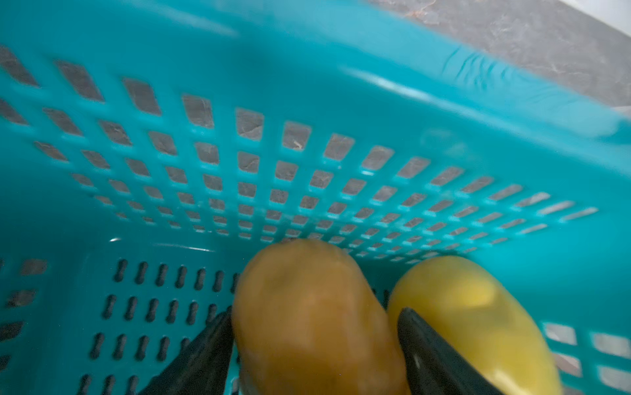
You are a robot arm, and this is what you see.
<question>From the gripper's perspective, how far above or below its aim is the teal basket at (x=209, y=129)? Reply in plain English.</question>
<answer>Looks like 0.078 meters up.</answer>
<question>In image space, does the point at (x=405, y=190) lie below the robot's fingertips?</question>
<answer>No.</answer>
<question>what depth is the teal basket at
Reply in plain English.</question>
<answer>Somewhere near 0.051 meters.</answer>
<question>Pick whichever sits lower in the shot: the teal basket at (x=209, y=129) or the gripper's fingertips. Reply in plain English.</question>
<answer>In the shot, the gripper's fingertips appear lower than the teal basket at (x=209, y=129).</answer>
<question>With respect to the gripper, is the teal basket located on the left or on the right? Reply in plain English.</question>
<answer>Should be left.</answer>
